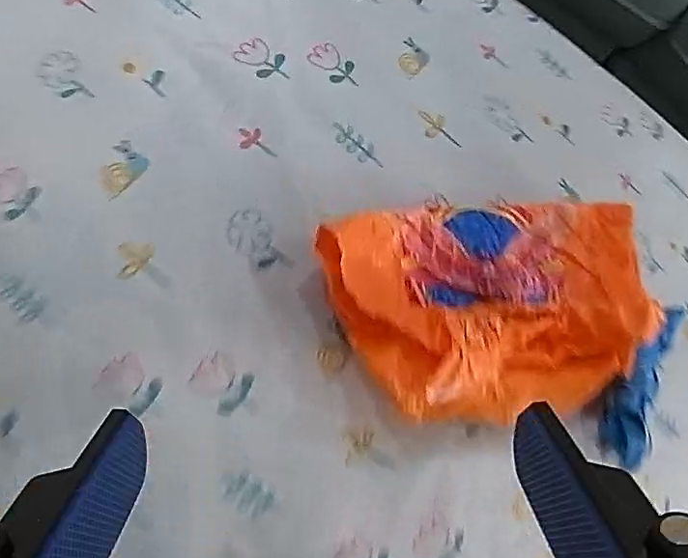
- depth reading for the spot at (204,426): 7.2 inches.
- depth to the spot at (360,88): 9.4 inches.
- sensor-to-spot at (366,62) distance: 9.6 inches.
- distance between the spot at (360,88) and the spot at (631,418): 7.1 inches.
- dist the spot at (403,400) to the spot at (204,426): 2.5 inches.
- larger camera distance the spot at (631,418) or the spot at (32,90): The spot at (631,418).
